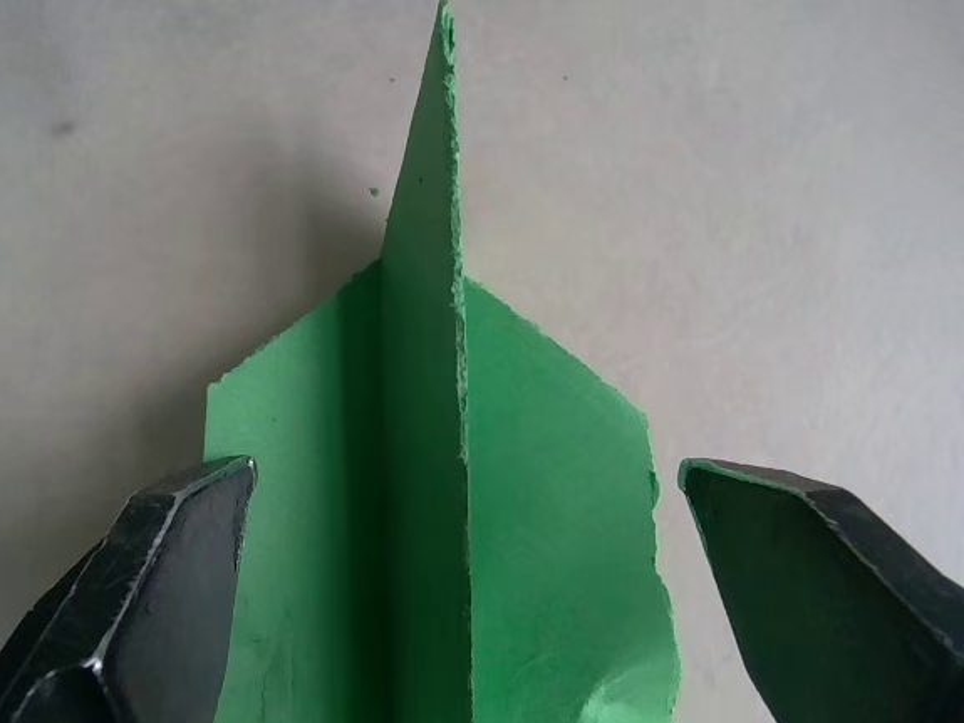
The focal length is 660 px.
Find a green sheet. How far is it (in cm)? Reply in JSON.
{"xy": [540, 629], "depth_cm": 10.8}
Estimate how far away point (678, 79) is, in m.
0.167
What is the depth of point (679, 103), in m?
0.165
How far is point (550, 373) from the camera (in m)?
0.122
